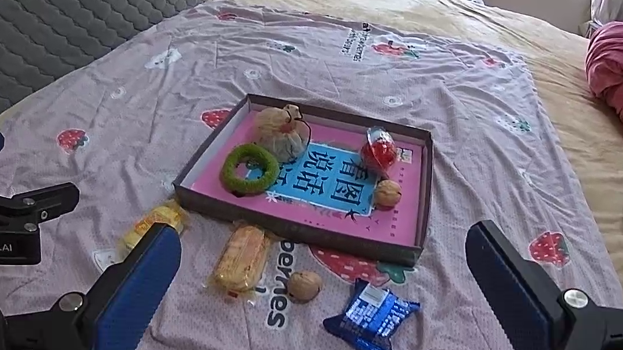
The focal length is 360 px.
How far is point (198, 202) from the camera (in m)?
0.399
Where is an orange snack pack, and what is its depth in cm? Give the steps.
Position in the image: (243, 257)
Opposite edges: (222, 251), (264, 271)
Span in the image = sqrt((264 - 222)^2 + (271 - 251)^2) = 47 px
Real span: about 4.7 cm
Depth = focal length * real span / span in the image = 360 * 4.7 / 47 = 36.0 cm
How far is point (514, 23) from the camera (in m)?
1.294
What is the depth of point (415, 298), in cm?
32.6
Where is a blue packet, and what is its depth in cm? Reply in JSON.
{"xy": [371, 317], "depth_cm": 28.3}
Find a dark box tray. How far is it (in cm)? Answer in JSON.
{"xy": [297, 228], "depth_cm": 37.6}
